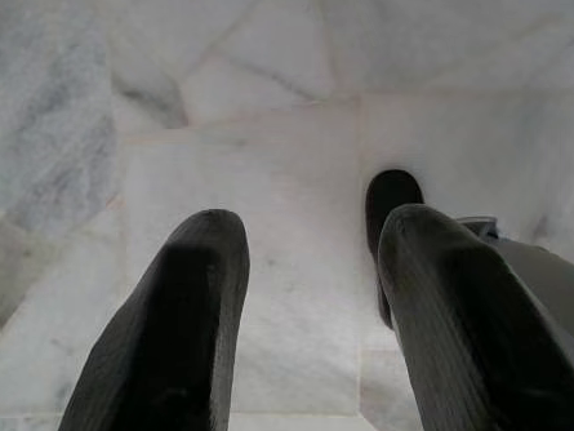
[INFO] lens-to-marble floor at column 247, row 36 distance: 66 centimetres
[INFO] lens-to-spot at pixel column 337, row 174 distance: 66 centimetres
[INFO] lens-to-spot at pixel column 471, row 281 distance: 7 centimetres
[INFO] lens-to-spot at pixel column 350, row 380 distance: 69 centimetres
[INFO] lens-to-spot at pixel column 356, row 247 distance: 67 centimetres
[INFO] lens-to-spot at pixel column 339, row 337 distance: 68 centimetres
[INFO] the spot at pixel column 136, row 61 distance from lens: 68 centimetres
[INFO] 3D distance between the marble floor at column 247, row 36 and the spot at pixel column 471, row 281: 64 centimetres
